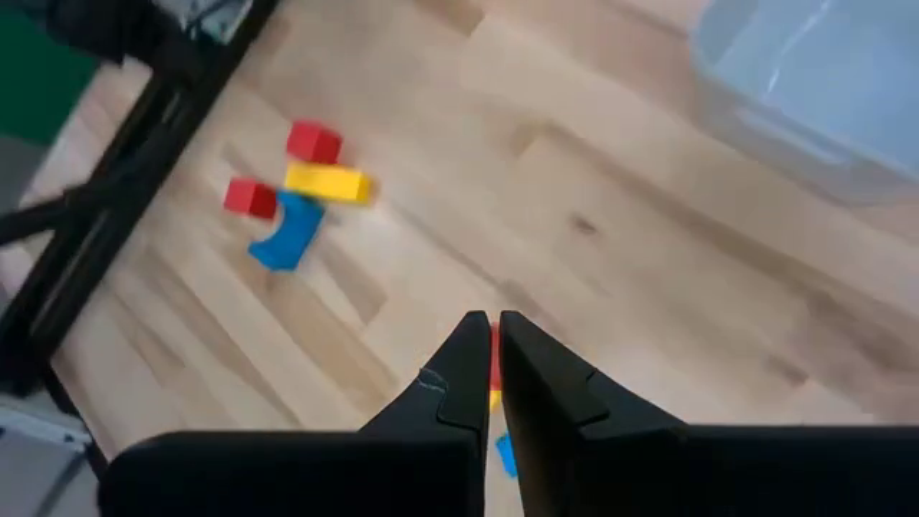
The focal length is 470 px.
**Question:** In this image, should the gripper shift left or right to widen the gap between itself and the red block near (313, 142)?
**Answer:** Right

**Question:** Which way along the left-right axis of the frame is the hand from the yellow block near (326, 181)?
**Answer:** Right

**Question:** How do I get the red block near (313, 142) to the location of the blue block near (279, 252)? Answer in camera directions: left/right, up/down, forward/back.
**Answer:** 3.0 cm to the left, 8.8 cm down, 0.5 cm forward

